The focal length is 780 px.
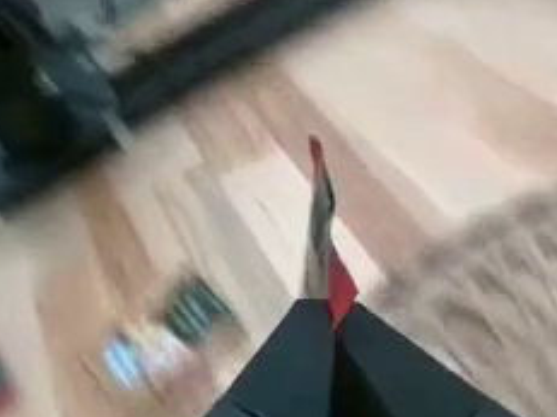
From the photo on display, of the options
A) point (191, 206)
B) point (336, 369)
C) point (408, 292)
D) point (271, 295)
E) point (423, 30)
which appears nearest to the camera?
point (336, 369)

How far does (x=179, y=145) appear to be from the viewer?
524 mm

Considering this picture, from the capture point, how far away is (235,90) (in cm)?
55.0

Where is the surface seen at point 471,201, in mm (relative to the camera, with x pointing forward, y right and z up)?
(393, 95, 4)

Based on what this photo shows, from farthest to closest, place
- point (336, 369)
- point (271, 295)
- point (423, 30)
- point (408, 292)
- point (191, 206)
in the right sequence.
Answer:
point (423, 30) → point (191, 206) → point (271, 295) → point (408, 292) → point (336, 369)

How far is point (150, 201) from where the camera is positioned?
0.49 metres

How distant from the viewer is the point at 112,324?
1.380 feet

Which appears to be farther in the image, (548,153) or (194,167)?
(194,167)

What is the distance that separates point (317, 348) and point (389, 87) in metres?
0.41

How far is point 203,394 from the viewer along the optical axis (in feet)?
1.21

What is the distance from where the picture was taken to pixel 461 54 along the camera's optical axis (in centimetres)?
48.4

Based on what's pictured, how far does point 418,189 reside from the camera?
0.41 meters

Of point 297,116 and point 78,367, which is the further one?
point 297,116

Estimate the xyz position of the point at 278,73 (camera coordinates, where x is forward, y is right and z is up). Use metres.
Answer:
(0.545, -0.001, 0.094)

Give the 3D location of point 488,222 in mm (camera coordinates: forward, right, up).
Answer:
(377, 99, -7)

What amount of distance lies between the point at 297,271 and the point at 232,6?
0.934 ft

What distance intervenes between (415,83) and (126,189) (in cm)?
19.6

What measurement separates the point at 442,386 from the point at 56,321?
392mm

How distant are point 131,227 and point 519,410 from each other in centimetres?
26.2

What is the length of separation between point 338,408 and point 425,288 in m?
0.28

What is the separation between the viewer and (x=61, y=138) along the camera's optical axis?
1.784ft

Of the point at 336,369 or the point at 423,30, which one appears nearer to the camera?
the point at 336,369

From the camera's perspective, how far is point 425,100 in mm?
465
